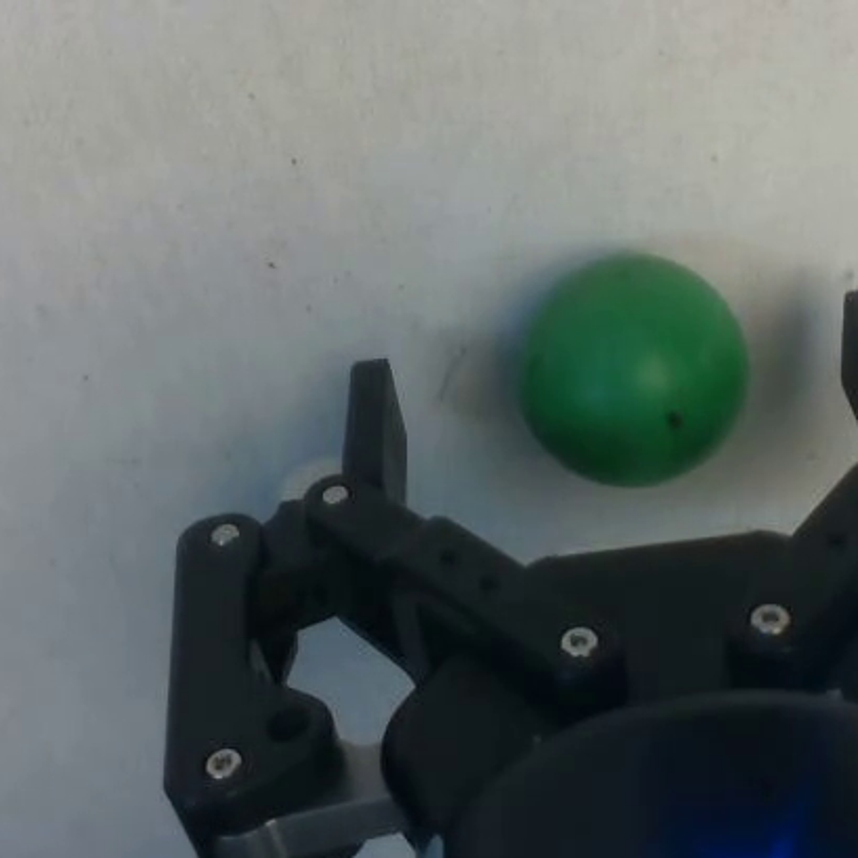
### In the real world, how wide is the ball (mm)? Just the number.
40

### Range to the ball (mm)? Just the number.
219

